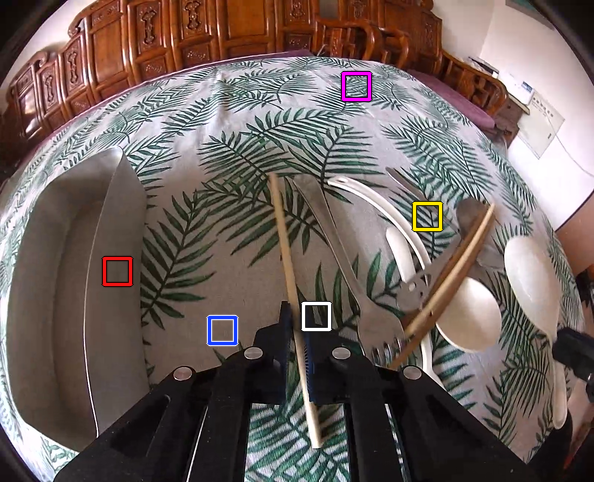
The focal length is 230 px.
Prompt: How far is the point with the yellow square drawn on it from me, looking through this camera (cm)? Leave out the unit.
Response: 17.2

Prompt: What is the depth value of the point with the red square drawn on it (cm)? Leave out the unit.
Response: 10.3

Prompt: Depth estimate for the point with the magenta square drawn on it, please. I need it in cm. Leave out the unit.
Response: 30.9

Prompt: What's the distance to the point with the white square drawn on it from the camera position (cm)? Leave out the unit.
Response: 12.9

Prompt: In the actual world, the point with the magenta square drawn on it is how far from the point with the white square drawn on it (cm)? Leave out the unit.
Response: 38.1

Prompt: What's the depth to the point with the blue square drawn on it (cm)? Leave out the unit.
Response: 12.2

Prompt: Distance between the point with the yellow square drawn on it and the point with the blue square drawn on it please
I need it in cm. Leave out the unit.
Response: 18.0

